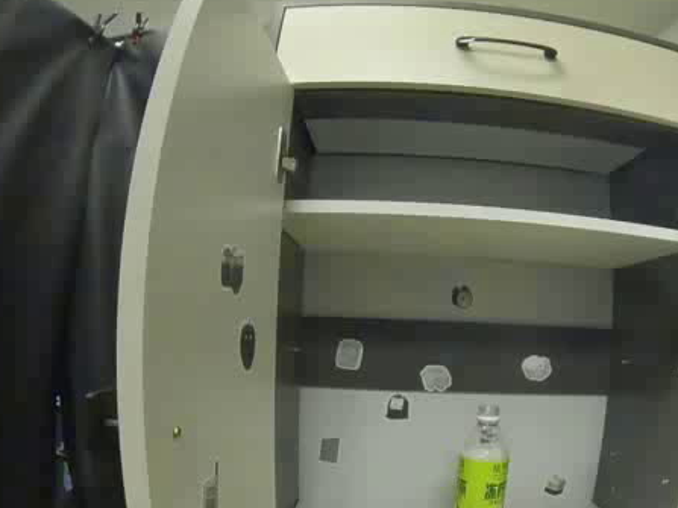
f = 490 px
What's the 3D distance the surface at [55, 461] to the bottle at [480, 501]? around 70.5 cm
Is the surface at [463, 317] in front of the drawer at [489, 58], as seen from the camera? no
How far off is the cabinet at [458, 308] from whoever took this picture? around 70.4 cm
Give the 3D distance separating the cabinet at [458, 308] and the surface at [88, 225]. around 66.5 cm
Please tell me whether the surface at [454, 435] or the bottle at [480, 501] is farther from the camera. the surface at [454, 435]
